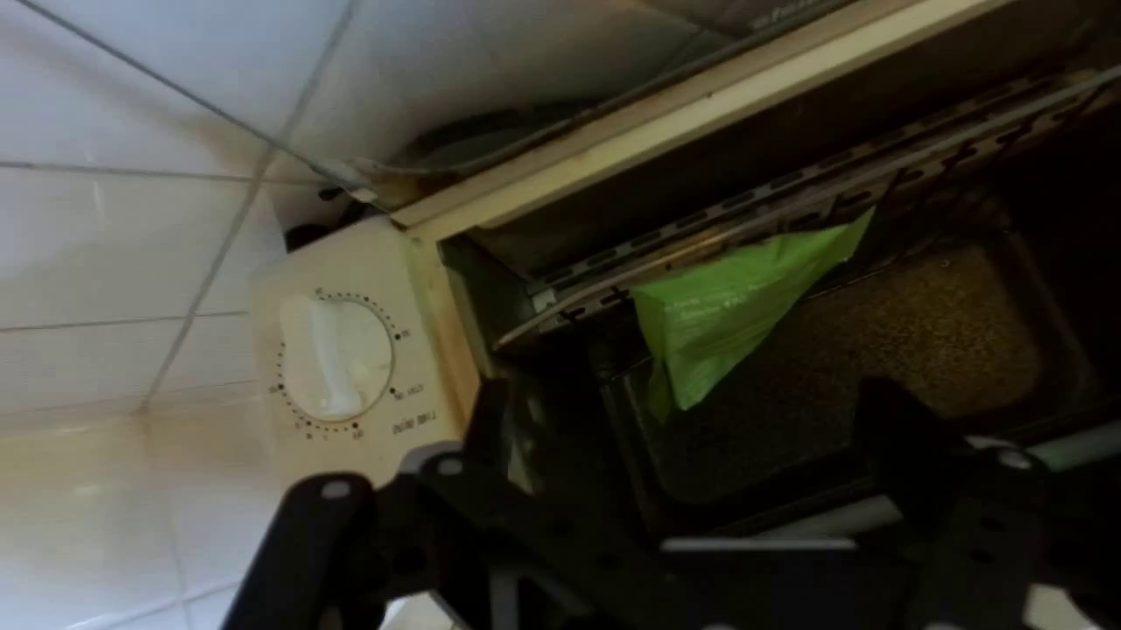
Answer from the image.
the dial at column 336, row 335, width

3.3 cm

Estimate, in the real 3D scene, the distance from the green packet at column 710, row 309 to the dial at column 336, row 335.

12.2 cm

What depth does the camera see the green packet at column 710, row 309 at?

21.7 cm

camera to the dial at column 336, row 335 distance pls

20.2 cm

